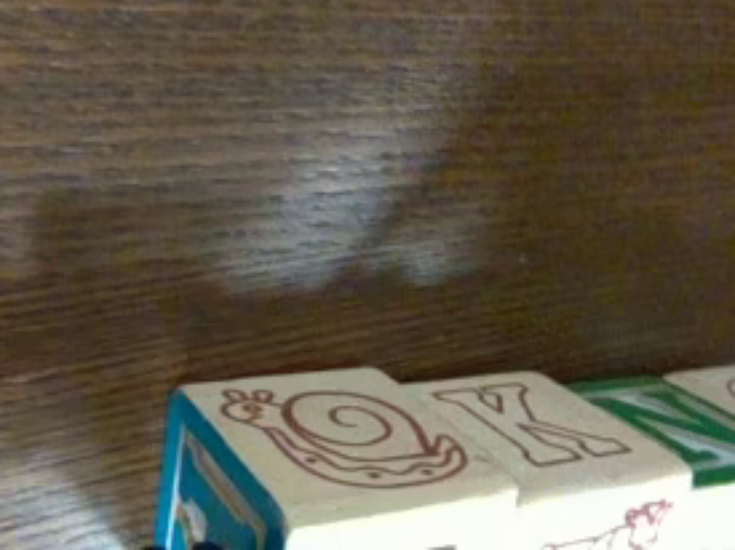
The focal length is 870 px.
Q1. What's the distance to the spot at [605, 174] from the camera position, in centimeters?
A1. It's roughly 14.3 cm from the lens.

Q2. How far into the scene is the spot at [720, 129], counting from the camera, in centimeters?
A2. Looks like 15.5 cm.

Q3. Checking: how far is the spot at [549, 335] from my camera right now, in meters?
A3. About 0.148 m.

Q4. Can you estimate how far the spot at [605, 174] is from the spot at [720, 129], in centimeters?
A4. I get 2.5 cm.

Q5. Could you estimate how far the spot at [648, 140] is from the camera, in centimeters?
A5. 14.5 cm from the camera.

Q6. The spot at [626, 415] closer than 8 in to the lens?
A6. yes

